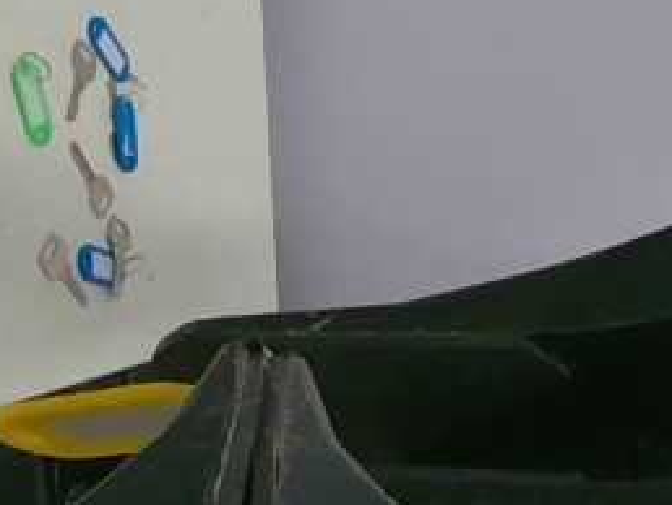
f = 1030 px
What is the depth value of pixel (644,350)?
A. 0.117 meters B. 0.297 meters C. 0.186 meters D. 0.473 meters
C
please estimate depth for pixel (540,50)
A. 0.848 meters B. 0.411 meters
A
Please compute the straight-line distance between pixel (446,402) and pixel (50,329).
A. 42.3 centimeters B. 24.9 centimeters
A
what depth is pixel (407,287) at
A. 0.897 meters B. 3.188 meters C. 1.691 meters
A
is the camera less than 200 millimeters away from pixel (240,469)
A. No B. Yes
B
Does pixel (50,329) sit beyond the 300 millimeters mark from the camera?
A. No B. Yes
B
